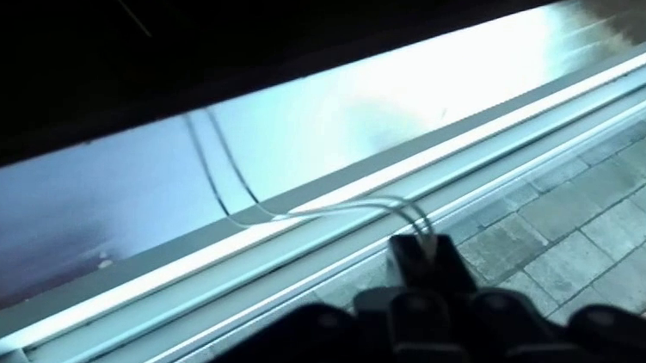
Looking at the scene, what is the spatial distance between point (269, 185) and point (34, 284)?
0.339ft

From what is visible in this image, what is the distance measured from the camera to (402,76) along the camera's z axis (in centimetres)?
28.8

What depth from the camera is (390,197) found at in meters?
0.44

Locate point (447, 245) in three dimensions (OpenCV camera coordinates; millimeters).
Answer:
(31, 16, 158)

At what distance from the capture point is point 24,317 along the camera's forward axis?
26.8 centimetres

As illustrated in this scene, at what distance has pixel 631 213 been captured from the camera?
9.004 ft

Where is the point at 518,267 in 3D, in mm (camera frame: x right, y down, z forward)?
(727, 324, 2369)

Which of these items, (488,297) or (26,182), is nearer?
(488,297)

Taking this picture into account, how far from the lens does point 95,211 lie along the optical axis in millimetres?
212

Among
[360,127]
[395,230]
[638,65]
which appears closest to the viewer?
[360,127]

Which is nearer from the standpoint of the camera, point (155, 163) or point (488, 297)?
point (488, 297)

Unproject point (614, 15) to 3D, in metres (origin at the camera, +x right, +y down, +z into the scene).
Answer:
(0.180, -0.102, 0.402)

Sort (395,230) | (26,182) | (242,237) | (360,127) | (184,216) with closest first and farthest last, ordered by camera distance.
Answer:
(26,182) < (184,216) < (360,127) < (242,237) < (395,230)

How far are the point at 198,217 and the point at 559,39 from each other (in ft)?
0.78

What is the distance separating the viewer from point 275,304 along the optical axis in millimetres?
387

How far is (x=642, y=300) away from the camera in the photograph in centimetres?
240.2

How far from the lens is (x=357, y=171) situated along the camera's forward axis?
1.271ft

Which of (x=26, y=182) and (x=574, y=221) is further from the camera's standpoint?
(x=574, y=221)

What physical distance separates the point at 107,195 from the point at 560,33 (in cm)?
27.3

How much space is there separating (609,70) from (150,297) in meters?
0.44

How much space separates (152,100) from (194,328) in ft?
0.59

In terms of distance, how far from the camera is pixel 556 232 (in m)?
2.55

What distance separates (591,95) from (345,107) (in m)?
0.41
